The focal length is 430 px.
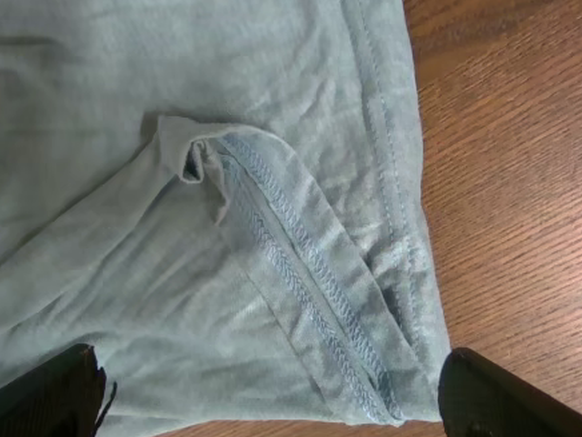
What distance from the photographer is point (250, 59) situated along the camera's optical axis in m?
0.17

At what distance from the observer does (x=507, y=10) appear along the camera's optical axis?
0.522 feet

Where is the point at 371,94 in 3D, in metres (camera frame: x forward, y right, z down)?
(0.168, 0.031, -0.048)

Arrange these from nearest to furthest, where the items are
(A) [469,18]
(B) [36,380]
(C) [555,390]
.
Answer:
(B) [36,380]
(A) [469,18]
(C) [555,390]

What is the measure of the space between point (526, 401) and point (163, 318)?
0.17m

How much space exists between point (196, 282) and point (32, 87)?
11.8 centimetres

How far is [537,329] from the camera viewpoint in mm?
178

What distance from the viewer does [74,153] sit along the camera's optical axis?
0.639 ft

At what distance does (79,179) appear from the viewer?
19.7 cm

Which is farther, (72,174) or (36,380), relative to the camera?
(72,174)

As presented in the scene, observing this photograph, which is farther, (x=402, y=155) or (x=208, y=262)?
(x=208, y=262)

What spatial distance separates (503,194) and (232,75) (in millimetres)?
118

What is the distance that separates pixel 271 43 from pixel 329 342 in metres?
0.13

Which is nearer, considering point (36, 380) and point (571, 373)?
point (36, 380)

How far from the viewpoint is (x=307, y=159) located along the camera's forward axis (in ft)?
0.58

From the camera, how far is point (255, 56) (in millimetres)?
174

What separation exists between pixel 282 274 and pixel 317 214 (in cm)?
3.1

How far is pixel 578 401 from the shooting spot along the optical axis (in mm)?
181

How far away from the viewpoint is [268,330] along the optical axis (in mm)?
194

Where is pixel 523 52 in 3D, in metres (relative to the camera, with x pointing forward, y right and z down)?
(0.161, 0.085, -0.061)

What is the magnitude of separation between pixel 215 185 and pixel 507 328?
5.29 inches

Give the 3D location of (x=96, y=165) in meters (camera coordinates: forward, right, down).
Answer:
(0.194, -0.089, -0.025)

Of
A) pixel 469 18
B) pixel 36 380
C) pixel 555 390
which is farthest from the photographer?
pixel 555 390
